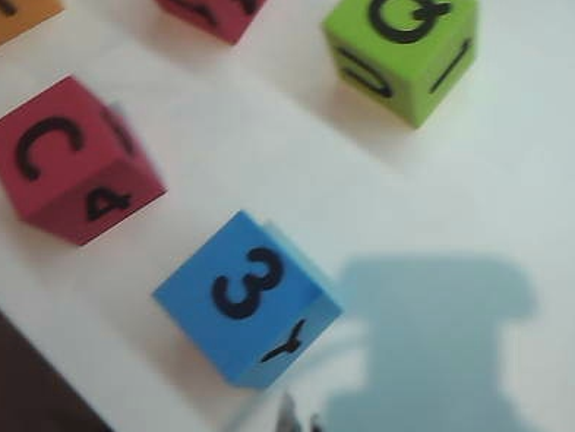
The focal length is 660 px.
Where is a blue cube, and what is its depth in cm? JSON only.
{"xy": [250, 302], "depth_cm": 26.3}
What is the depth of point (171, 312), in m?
0.265
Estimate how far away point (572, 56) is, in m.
0.336
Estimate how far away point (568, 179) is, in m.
0.316
